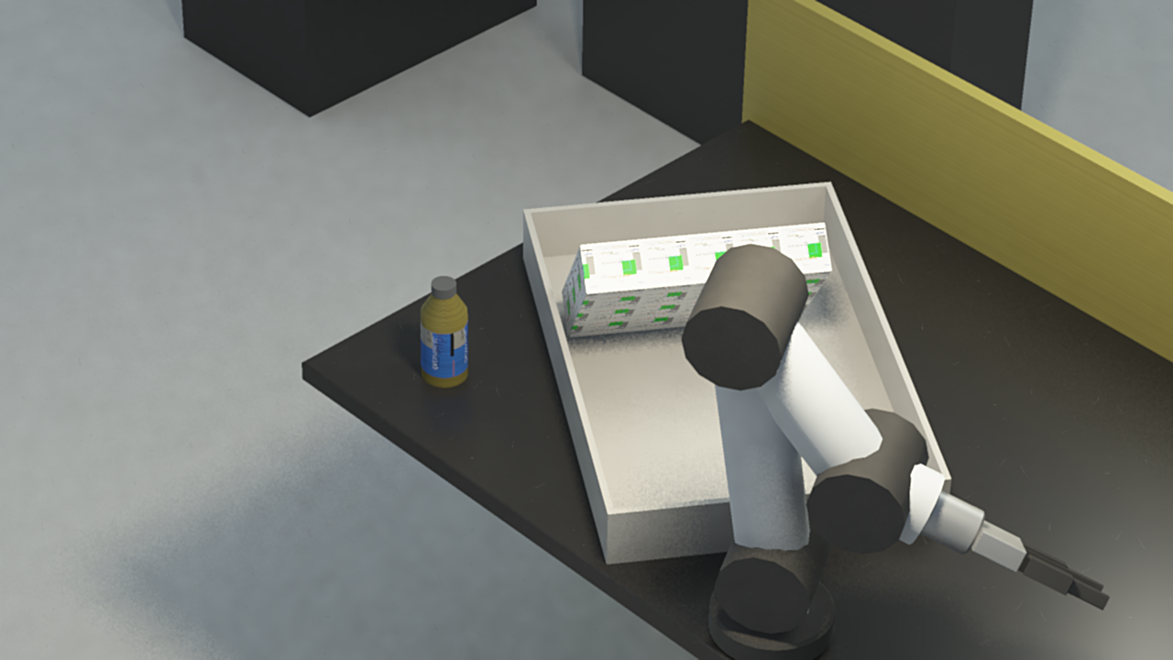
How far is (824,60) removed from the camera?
4413mm

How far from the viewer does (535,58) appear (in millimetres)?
5985

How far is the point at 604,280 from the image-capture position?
3.999 meters

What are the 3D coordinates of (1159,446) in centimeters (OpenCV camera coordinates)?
(68.6, 14.0, 403.6)

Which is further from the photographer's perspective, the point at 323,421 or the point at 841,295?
the point at 323,421

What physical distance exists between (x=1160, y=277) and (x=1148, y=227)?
66 millimetres

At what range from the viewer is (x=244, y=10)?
5.828m

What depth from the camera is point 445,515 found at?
4.995 metres

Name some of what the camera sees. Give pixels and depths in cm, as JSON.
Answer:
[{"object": "bottle", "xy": [443, 335], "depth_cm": 405.7}]

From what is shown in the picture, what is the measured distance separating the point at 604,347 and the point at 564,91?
70.50 inches

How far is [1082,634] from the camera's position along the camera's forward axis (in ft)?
12.372

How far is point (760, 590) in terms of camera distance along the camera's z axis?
144.30 inches

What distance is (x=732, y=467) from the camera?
3.608 m

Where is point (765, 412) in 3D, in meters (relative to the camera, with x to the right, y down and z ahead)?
(0.188, 0.086, 3.546)

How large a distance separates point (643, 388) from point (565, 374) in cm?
11.9

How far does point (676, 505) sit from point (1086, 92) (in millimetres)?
2327

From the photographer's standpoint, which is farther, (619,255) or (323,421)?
(323,421)

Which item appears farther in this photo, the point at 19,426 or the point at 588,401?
the point at 19,426
